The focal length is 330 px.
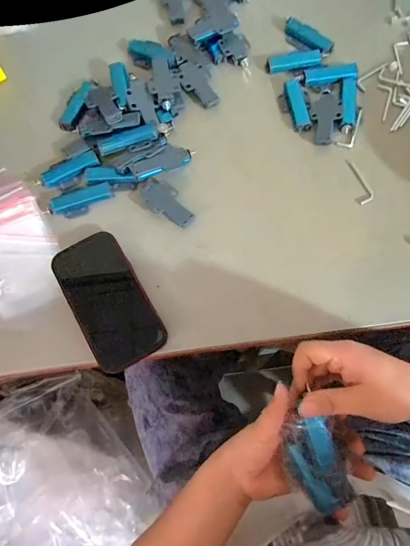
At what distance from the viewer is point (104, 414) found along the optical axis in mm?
689

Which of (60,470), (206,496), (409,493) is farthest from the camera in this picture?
(60,470)

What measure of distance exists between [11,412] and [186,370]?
397mm

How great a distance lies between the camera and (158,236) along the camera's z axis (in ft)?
1.398

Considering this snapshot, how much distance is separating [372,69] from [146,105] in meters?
0.332

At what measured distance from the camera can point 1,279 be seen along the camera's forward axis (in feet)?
1.361

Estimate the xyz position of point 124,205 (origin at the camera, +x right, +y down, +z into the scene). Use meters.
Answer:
(-0.103, -0.084, 0.449)

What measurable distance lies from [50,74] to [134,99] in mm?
165

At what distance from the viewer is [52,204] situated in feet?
1.482

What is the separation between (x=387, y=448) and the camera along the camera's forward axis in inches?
17.35

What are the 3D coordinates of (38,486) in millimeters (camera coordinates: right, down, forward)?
(-318, 409, 615)

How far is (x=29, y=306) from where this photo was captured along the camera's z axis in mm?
392

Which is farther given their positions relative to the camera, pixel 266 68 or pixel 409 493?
pixel 266 68

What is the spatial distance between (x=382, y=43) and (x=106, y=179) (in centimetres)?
45.6

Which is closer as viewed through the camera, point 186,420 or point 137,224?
point 137,224

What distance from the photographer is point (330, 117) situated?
0.468 meters

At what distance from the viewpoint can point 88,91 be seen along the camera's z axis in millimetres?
497

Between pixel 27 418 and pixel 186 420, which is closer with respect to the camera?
pixel 186 420

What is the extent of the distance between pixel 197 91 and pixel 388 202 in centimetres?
30.1

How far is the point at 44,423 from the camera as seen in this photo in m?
0.666

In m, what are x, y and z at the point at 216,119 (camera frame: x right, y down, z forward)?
(0.018, -0.209, 0.486)

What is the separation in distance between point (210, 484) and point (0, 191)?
44.5 centimetres

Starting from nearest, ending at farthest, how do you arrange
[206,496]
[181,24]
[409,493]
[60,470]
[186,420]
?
[206,496] < [409,493] < [186,420] < [181,24] < [60,470]
